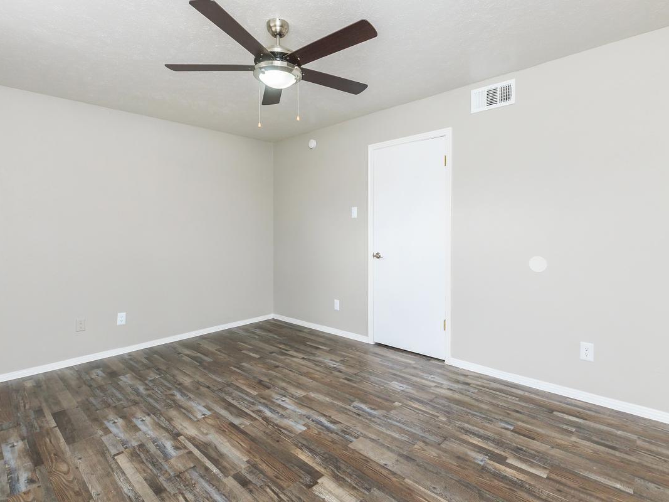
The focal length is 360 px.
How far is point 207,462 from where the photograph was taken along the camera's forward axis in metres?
1.95

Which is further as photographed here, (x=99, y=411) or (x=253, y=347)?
(x=253, y=347)

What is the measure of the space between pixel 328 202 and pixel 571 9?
2.88 meters

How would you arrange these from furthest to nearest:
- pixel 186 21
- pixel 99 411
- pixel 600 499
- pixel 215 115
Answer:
pixel 215 115, pixel 99 411, pixel 186 21, pixel 600 499

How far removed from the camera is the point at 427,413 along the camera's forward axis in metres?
2.42

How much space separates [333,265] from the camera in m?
4.37

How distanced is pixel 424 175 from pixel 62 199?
3401mm

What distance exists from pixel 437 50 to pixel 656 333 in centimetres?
237

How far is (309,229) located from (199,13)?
9.22 feet

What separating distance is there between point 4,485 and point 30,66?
9.04ft

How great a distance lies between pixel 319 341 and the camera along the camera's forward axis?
13.4 ft

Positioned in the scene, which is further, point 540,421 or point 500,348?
point 500,348

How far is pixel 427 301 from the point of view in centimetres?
348

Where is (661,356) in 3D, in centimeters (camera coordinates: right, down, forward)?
(211, 68, 228)

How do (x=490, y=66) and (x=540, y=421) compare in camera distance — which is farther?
(x=490, y=66)

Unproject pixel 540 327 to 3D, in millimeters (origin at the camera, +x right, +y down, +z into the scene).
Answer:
(1599, 596, 2764)

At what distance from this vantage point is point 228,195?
4630mm

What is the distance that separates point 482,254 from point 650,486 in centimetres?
178

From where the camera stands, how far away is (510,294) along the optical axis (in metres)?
2.91

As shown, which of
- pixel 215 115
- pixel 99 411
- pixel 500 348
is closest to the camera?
pixel 99 411

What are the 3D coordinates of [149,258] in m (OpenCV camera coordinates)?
(-2.01, 0.08, 3.99)

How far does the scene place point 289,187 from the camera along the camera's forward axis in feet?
16.0

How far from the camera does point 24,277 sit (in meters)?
3.23
